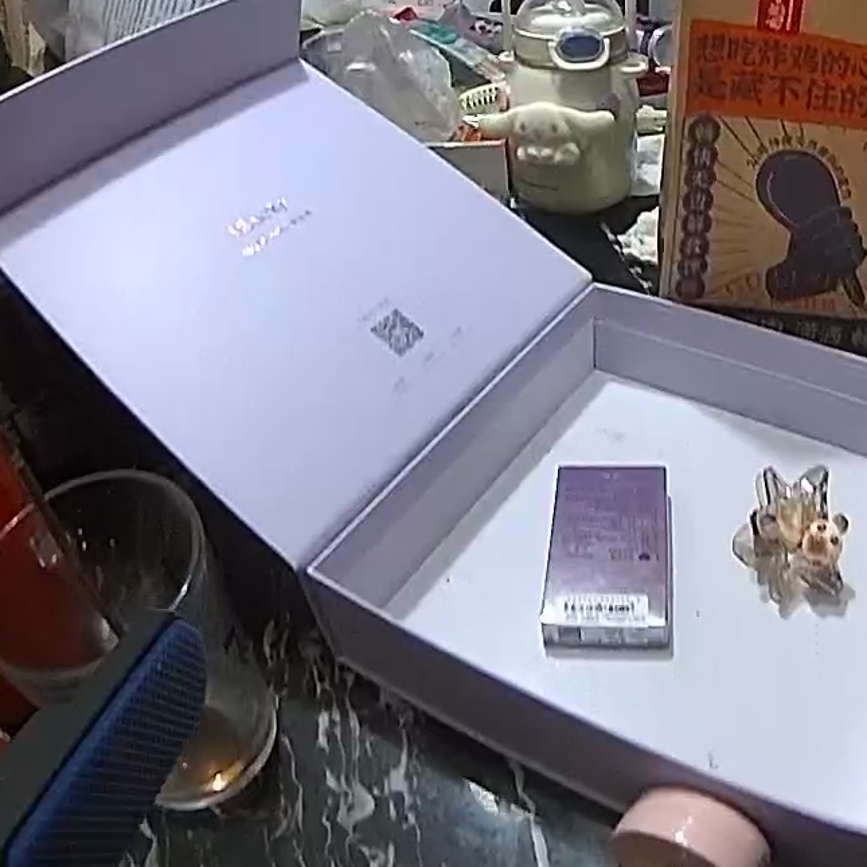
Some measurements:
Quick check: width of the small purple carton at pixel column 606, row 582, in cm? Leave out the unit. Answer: 5.0
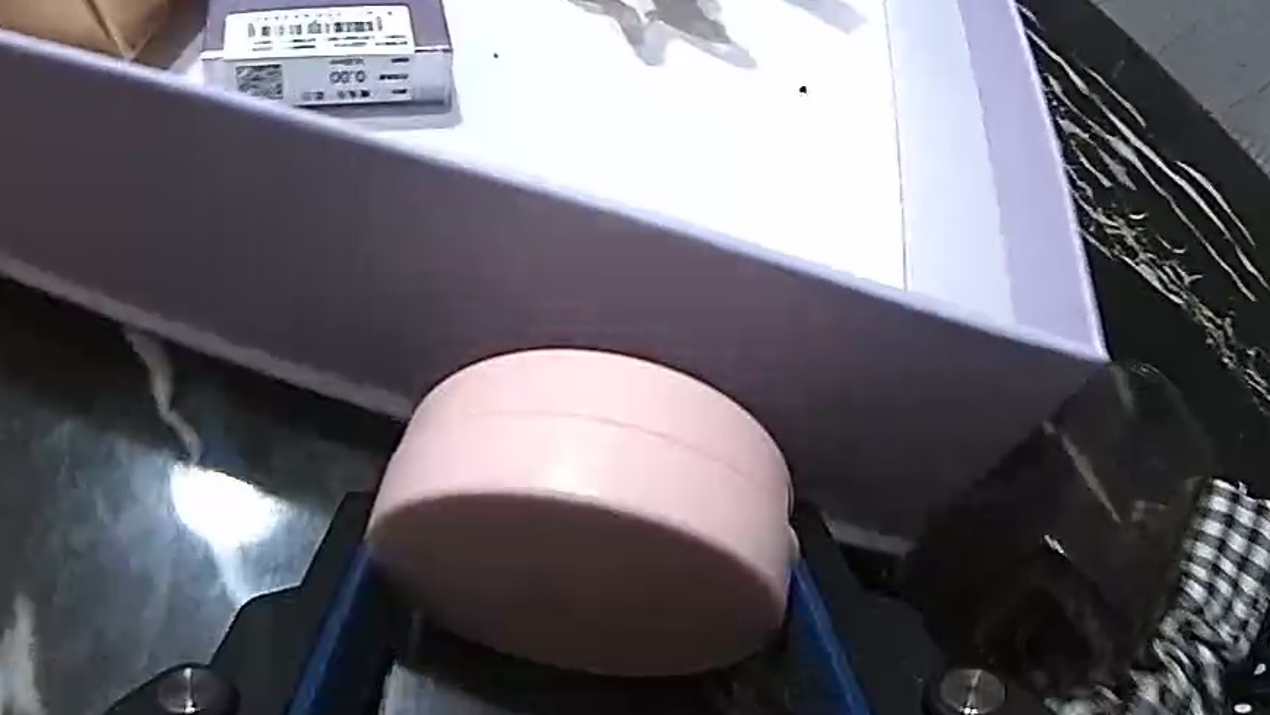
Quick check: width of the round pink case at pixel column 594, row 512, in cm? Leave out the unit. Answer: 4.4
